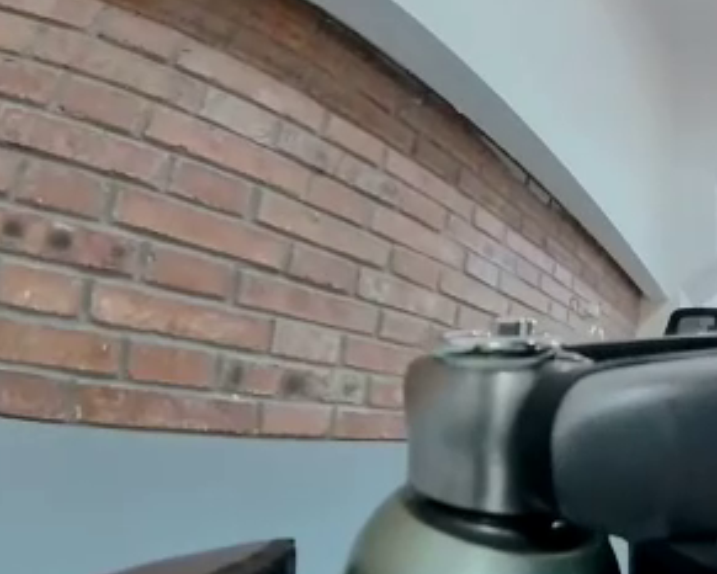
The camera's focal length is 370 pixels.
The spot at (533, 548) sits 0.065 m from the camera.
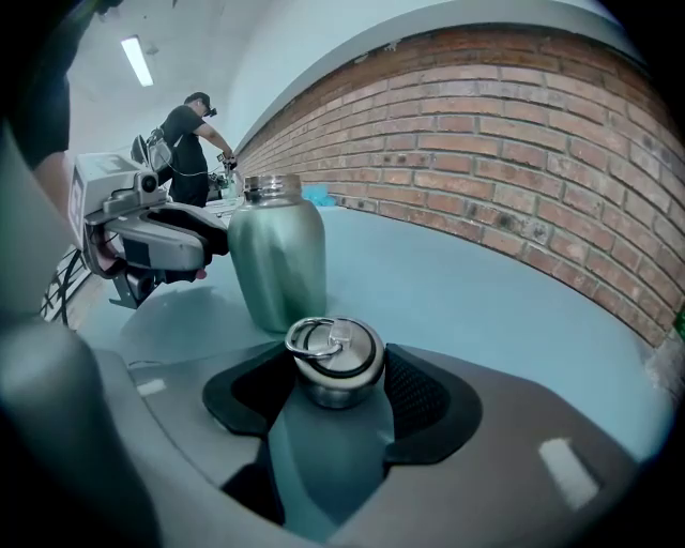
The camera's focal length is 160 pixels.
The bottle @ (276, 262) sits 0.095 m from the camera.
